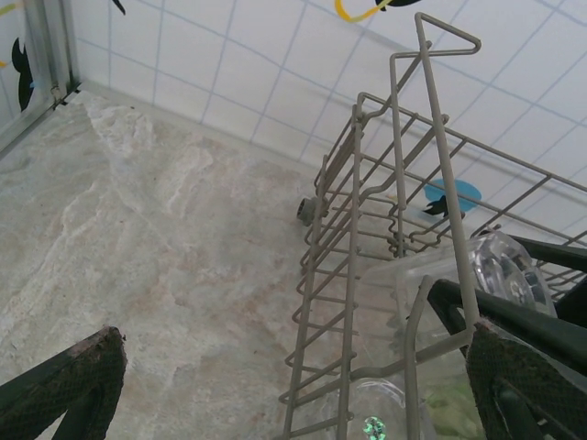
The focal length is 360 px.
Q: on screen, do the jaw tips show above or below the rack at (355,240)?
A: In the picture, the jaw tips are below the rack at (355,240).
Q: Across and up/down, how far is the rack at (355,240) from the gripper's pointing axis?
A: The gripper should go 3.8 centimetres right and 4.3 centimetres down.
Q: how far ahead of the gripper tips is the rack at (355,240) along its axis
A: 12.9 centimetres or so.
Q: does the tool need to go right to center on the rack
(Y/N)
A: Y
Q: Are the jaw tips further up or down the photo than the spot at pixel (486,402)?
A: In the photo, the jaw tips appear further up.
